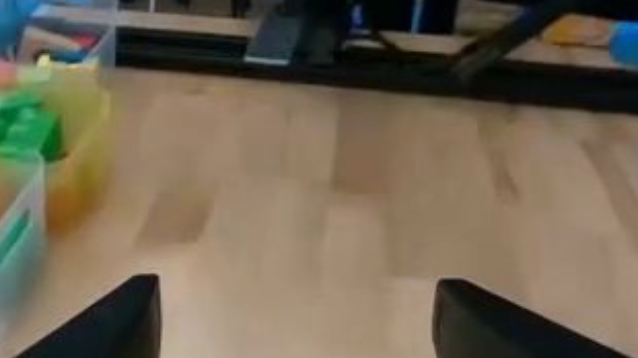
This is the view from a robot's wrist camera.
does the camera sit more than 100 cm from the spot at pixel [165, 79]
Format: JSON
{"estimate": false}

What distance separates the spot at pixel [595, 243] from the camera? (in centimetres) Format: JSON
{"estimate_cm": 55.7}

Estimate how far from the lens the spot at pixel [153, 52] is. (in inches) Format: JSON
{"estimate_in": 29.9}

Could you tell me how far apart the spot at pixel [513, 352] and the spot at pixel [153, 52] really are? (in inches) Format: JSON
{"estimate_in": 28.7}

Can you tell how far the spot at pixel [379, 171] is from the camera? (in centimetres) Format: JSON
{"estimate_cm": 61.2}

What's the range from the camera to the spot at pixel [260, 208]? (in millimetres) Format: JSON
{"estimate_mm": 547}

